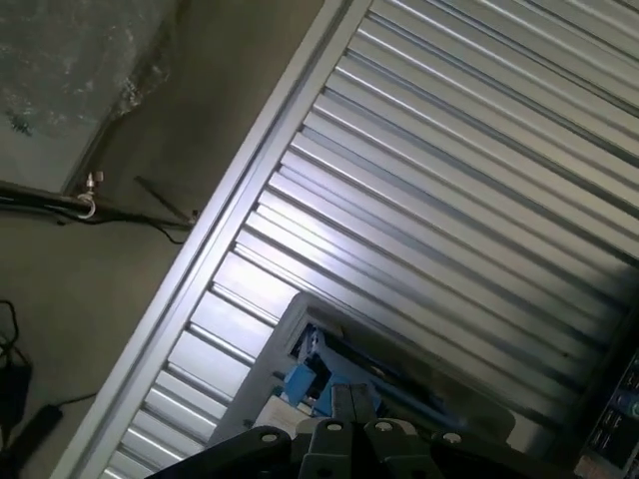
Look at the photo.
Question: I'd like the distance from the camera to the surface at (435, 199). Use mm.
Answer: Somewhere near 341 millimetres.

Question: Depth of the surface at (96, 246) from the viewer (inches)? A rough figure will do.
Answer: Maybe 47 inches.

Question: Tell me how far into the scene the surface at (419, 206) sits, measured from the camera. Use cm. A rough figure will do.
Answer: Depth: 34 centimetres.

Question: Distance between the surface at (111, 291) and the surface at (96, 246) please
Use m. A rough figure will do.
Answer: The distance is about 0.15 metres.

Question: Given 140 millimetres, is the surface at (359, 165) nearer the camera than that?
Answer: No

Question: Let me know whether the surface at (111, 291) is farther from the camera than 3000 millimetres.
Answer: No

